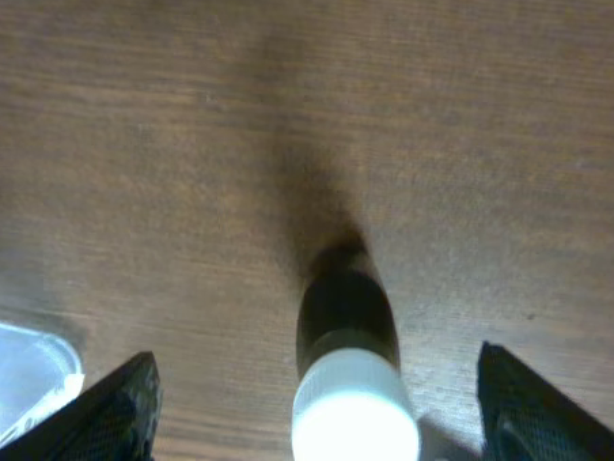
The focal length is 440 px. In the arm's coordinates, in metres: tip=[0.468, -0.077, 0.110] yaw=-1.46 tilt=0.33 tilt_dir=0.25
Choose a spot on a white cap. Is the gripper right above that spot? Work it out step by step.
White cap: at (353, 424)
Where the gripper would land: (308, 301)
Error right in the picture: about 0.012 m
Error up in the picture: about -0.015 m
Picture right, in the arm's axes = (cos(yaw), sin(yaw)) = (cos(-1.46), sin(-1.46)) = (0.111, -0.994)
Picture up, in the arm's axes = (-sin(yaw), cos(yaw)) = (0.994, 0.111)
Move = error right * picture right + error up * picture up = 0.012 * (0.111, -0.994) + (-0.015) * (0.994, 0.111) = (-0.014, -0.014) m
Target = tip + move = (0.468, -0.077) + (-0.014, -0.014) = (0.454, -0.091) m
Distance to move = sqrt((-0.014)^2 + (-0.014)^2) = 0.01980 m
Lined up (within 0.02 m)? 0.01980 < 0.02, so yes
